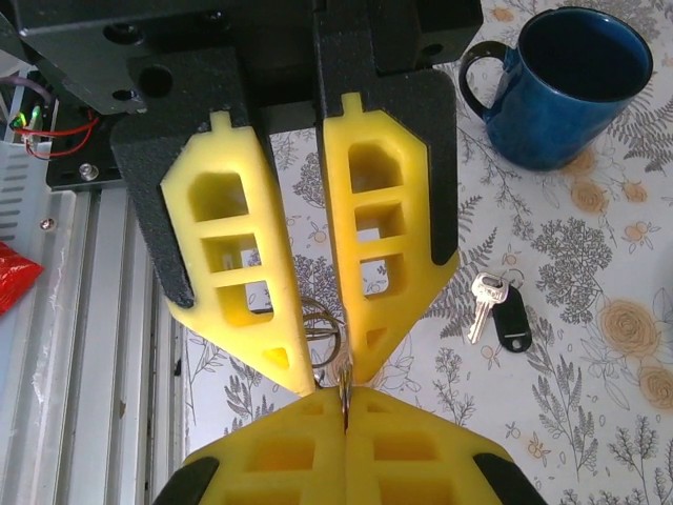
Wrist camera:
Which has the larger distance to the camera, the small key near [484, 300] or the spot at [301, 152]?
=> Of the two, the small key near [484, 300] and the spot at [301, 152], the farther is the spot at [301, 152].
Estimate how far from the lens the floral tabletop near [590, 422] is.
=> In this image, the depth of the floral tabletop near [590, 422] is roughly 10.3 inches.
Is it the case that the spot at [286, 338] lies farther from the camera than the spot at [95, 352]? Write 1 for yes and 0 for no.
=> 0
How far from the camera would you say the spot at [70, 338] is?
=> Relative to the camera, the spot at [70, 338] sits at a depth of 11.0 inches.
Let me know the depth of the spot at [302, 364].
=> The distance between the lens and the spot at [302, 364] is 3.7 inches.
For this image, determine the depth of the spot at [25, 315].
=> In camera coordinates, the spot at [25, 315] has a depth of 11.2 inches.
